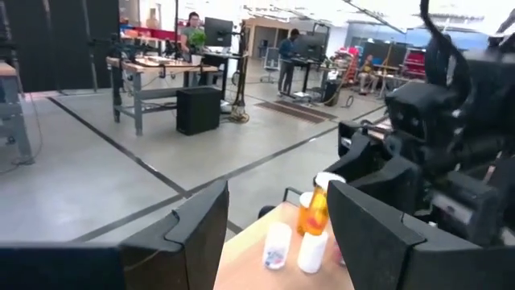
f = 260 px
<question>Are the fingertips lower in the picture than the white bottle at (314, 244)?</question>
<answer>No.</answer>
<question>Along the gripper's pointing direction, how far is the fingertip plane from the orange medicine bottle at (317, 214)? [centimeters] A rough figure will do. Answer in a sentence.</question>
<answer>Projected onto the approach axis, the distance from the fingertips to the orange medicine bottle at (317, 214) comes to 10 centimeters.</answer>
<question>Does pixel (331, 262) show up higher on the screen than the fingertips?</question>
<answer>No.</answer>
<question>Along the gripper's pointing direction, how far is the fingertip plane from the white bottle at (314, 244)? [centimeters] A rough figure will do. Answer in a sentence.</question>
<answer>Projected onto the approach axis, the distance from the fingertips to the white bottle at (314, 244) comes to 20 centimeters.</answer>
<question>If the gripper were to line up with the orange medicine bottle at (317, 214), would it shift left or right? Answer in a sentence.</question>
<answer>To grasp the orange medicine bottle at (317, 214), the jaws have to slide right.</answer>
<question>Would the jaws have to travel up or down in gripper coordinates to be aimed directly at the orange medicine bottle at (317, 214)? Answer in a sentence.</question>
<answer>To aim directly at the orange medicine bottle at (317, 214), the end effector must shift, in its own frame, down.</answer>
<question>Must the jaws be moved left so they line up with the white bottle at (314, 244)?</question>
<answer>No.</answer>
